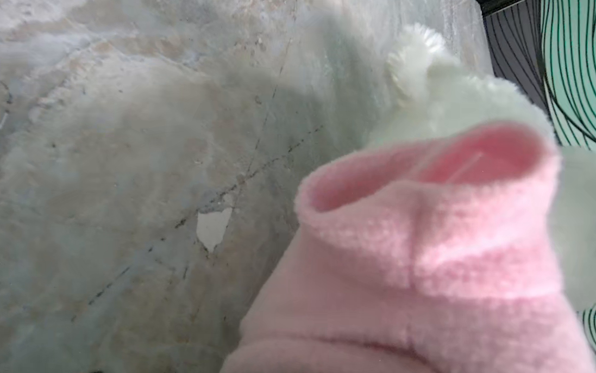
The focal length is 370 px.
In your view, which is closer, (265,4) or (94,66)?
(94,66)

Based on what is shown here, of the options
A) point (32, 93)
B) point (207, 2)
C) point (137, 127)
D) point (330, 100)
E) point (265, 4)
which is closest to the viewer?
point (32, 93)

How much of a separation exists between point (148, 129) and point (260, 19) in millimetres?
97

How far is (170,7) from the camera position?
15.2cm

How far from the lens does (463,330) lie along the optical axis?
0.235 ft

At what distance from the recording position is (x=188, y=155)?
5.77 inches

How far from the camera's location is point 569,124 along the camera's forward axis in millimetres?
607

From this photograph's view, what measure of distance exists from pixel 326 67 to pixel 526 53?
1.821 feet

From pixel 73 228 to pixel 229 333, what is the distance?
7.1cm

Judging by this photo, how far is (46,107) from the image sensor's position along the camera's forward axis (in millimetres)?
109

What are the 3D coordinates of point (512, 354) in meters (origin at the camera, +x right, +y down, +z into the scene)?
(0.038, 0.028, 0.070)

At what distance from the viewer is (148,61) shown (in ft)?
0.457

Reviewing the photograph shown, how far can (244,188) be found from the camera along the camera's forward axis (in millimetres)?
167

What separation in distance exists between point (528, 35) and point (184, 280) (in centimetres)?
70.8

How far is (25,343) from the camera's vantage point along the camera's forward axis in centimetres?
9.6

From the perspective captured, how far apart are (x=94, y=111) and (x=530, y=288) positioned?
0.426ft

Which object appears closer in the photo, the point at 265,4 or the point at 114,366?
the point at 114,366

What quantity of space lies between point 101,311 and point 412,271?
0.313ft

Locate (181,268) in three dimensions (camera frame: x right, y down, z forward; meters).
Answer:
(-0.045, 0.029, 0.136)

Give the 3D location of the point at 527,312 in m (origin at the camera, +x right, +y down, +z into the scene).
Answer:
(0.041, 0.021, 0.072)

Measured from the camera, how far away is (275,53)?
20.1 cm

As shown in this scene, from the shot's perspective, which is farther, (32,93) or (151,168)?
(151,168)

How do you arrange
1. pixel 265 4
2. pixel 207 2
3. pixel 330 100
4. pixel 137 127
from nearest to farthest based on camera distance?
1. pixel 137 127
2. pixel 207 2
3. pixel 265 4
4. pixel 330 100
